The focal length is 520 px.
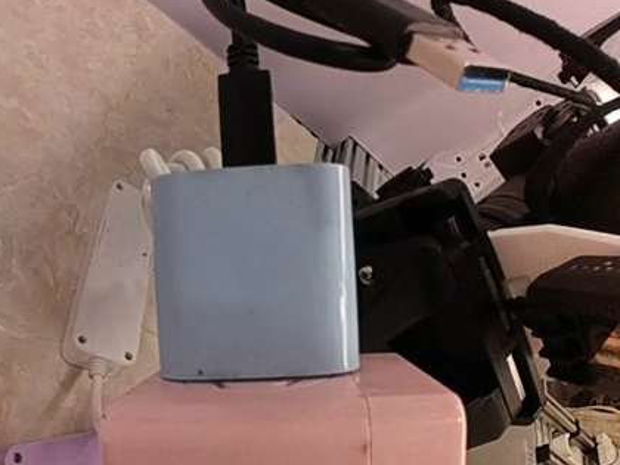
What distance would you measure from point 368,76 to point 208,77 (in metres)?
0.25

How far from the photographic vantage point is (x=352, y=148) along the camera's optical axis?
832 millimetres

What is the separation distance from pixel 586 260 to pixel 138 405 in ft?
0.41

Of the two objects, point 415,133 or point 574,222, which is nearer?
point 574,222

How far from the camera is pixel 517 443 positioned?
0.73m

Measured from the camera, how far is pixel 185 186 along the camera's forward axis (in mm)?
91

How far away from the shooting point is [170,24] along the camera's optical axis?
0.65 meters

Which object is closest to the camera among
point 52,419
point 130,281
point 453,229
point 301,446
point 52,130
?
point 301,446

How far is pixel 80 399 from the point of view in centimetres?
33.0

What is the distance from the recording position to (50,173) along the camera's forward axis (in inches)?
16.06

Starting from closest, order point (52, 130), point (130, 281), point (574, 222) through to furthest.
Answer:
1. point (574, 222)
2. point (130, 281)
3. point (52, 130)

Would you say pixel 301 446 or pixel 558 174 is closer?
pixel 301 446

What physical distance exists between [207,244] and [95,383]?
0.30m

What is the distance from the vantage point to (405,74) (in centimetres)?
75.9

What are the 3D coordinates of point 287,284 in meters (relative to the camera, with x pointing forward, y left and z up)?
(0.090, 0.004, -0.009)

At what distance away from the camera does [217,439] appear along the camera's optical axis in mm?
71

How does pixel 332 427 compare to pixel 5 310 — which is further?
pixel 5 310

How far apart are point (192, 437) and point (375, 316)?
9.1 cm

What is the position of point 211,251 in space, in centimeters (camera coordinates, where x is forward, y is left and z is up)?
(9.0, 1.7, -0.3)

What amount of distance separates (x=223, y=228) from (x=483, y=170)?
0.51 meters

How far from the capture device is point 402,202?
0.18 m

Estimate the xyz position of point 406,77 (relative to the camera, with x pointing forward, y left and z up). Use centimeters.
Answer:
(76.1, -14.8, 23.5)

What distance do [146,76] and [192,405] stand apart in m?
0.56
